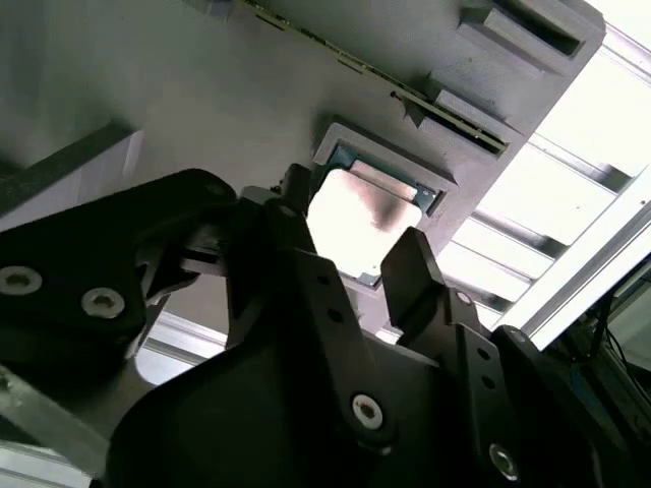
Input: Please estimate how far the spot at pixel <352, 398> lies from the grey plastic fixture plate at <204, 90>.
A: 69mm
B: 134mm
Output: B
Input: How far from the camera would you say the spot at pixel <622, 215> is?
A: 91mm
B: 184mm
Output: B
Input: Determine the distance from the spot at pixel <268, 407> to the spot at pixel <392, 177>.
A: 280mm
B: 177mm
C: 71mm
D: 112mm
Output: D
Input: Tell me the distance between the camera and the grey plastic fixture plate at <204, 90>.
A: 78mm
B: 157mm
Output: B
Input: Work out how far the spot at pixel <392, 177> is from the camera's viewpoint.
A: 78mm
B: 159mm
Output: B
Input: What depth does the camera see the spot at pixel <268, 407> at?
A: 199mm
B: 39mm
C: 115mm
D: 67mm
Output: D
